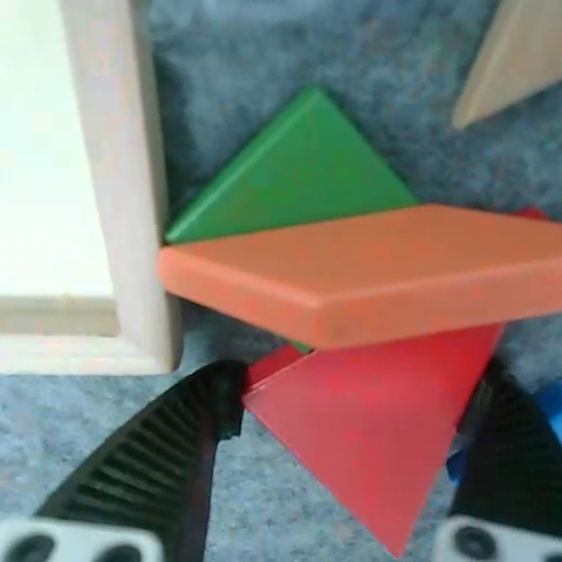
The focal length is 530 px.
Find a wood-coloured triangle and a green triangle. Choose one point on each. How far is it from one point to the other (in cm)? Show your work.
Wood-coloured triangle: pixel (547, 40), depth ≈ 7.6 cm
Green triangle: pixel (295, 164), depth ≈ 8.5 cm
Offset across the image ≈ 3.9 cm
Depth offset = 8.5 - 7.6 = 0.9 cm
Total distance = √(offset across the image² + depth offset²) = √(3.9² + 0.9²) = 4.0 cm
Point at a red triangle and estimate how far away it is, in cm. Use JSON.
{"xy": [371, 434], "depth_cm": 11.1}
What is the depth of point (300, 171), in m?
0.085
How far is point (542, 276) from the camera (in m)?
0.067
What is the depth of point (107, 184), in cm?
8.2
